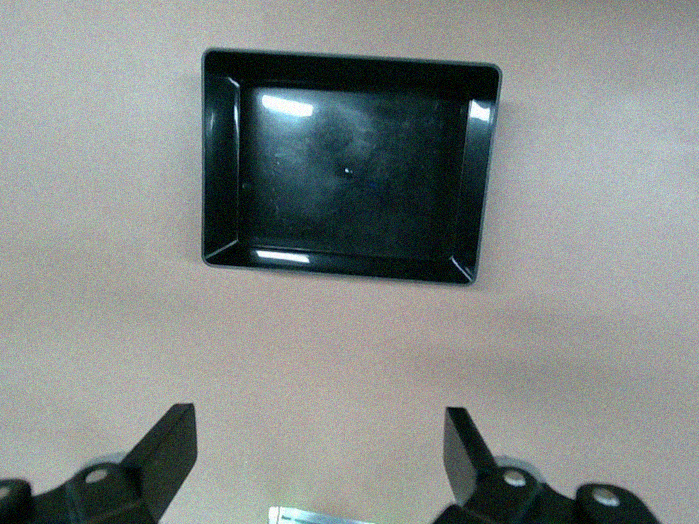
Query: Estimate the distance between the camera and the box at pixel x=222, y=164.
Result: 53.7 centimeters
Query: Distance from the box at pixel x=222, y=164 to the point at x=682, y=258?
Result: 62.0 centimeters
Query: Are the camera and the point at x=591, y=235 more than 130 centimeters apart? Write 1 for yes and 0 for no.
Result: 0
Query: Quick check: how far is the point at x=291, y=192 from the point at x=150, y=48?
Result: 26.2 centimeters
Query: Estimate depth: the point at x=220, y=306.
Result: 61.0 centimeters
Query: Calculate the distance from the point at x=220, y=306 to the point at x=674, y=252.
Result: 62.9 centimeters
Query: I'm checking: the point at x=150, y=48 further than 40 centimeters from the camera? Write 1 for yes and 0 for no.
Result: 1
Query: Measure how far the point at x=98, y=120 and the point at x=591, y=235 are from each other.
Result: 68.5 centimeters
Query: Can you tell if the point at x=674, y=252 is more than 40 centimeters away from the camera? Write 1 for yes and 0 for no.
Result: 1
